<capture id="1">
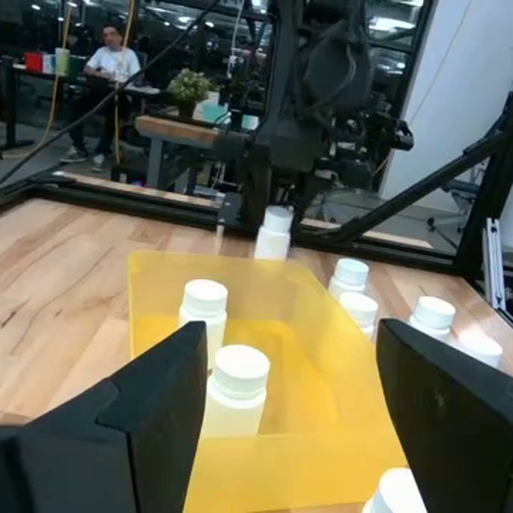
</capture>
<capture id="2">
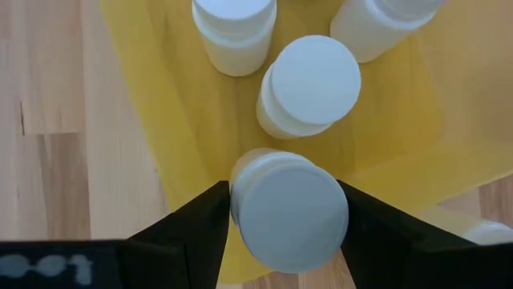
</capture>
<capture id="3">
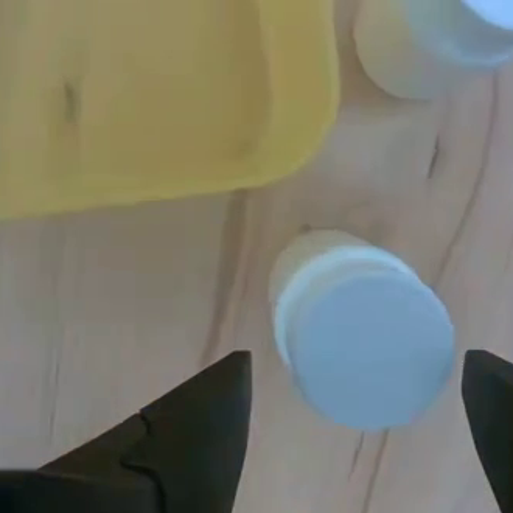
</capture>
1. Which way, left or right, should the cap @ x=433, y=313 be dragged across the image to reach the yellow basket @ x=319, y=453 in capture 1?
Left.
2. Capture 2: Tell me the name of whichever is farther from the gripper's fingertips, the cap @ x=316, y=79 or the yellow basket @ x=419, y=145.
The yellow basket.
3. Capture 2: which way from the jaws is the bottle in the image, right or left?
Right.
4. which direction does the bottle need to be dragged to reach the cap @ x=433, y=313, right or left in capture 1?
Right.
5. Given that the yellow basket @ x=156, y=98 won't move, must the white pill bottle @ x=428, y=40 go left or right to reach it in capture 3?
Left.
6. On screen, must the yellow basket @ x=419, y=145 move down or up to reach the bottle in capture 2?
Up.
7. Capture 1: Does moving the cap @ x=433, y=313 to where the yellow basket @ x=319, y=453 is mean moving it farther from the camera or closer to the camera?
Closer.
